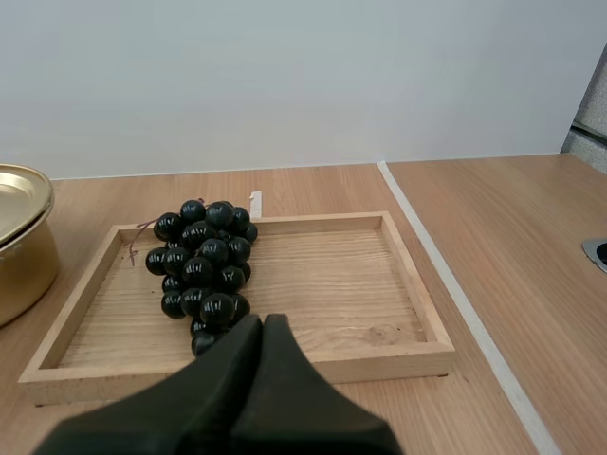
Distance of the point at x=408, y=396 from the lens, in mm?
228
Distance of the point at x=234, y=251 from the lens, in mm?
272
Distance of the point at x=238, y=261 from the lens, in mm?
272
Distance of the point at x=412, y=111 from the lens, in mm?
457
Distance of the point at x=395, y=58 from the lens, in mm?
417
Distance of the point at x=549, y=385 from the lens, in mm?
232
